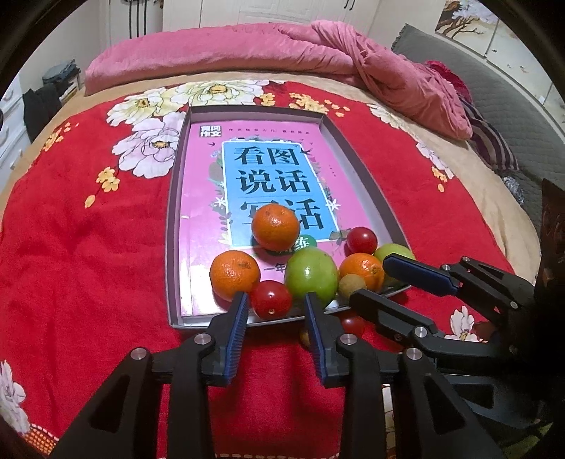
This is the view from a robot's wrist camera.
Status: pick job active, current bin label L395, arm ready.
[request] Give me the depth of pixel (401,230). Tell me briefly.
[reply] 21.1 cm, roughly.
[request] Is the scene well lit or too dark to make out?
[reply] It is well lit, and the objects are easy to make out.
[request] Which object, the shallow box at (173,198) or pixel (254,133), has more distance to the camera? Tell me briefly.
[reply] Farther: pixel (254,133)
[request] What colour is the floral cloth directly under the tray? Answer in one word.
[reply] Red
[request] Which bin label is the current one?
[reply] L395
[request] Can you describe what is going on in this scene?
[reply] A black gripper is reaching towards a shallow tray of round, fruit-like objects in orange, red and green. The tray sits on a red floral cloth spread over what looks like a bed, with a rolled pink blanket at the far end. A few more round objects lie near the gripper, outside the tray.
